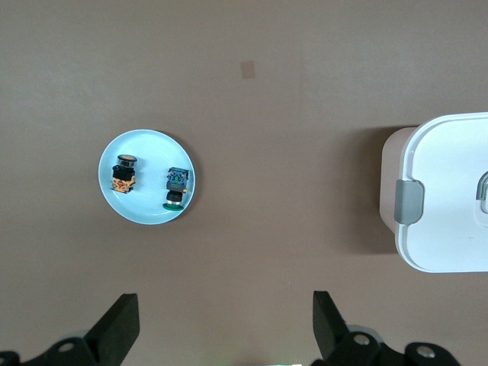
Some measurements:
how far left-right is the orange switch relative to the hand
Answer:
My estimate is 21.8 cm to the left.
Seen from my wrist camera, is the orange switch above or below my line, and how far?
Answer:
Moving 4.9 cm up aligns it.
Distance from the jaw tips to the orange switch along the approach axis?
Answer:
Close to 38.8 cm.
